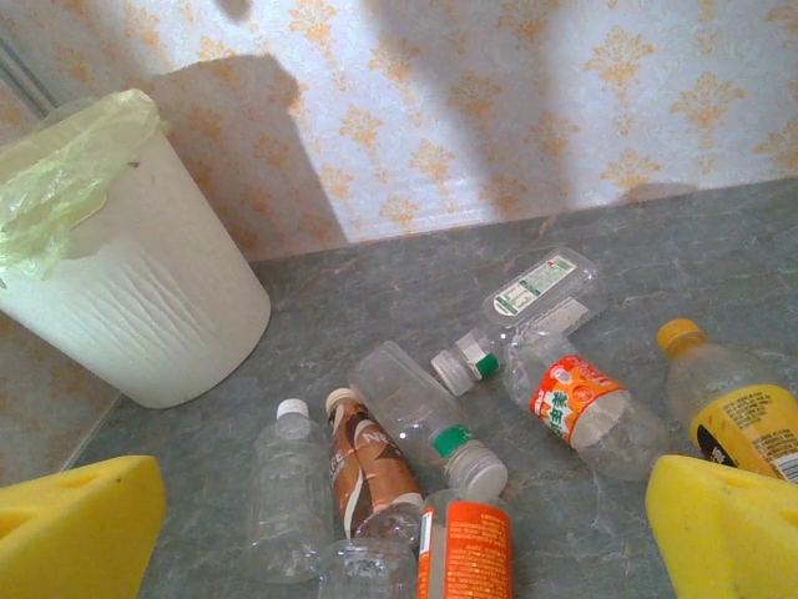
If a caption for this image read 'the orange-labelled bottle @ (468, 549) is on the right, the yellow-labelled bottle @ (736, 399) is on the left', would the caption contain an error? yes
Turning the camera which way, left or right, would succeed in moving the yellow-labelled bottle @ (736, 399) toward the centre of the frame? right
